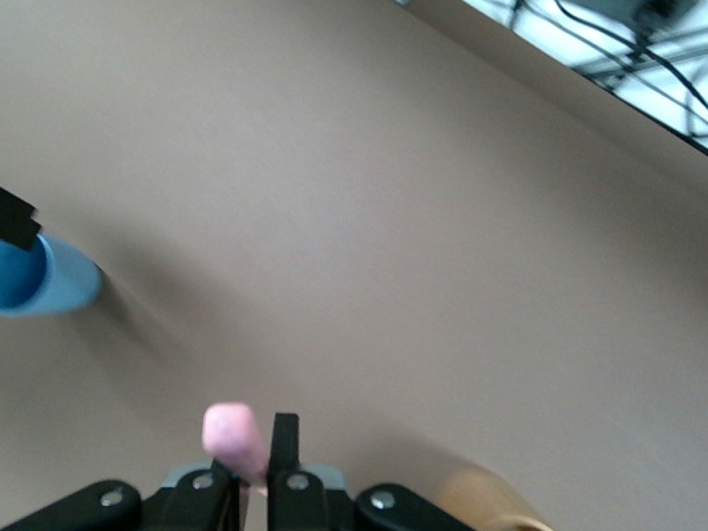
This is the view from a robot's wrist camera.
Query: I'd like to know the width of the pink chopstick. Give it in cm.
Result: 1.5
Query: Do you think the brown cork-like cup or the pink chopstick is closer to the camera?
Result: pink chopstick
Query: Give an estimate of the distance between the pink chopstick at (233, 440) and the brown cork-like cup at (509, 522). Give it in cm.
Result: 31.0
